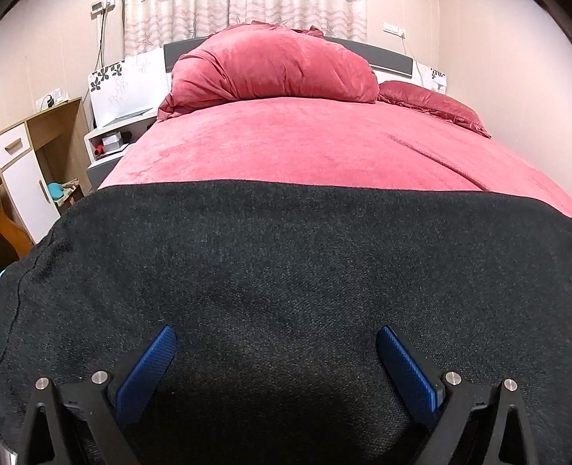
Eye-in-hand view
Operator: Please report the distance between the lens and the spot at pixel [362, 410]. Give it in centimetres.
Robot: Roughly 7.3 cm.
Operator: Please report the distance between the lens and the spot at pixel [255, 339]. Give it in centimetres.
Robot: Roughly 9.2 cm.
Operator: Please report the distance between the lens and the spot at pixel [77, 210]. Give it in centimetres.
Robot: Roughly 12.8 cm.
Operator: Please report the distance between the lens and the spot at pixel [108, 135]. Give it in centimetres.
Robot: Roughly 107.7 cm.
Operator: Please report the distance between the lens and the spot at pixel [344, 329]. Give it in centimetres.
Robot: Roughly 9.8 cm.
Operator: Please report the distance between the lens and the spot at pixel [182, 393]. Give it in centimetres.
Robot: Roughly 7.4 cm.
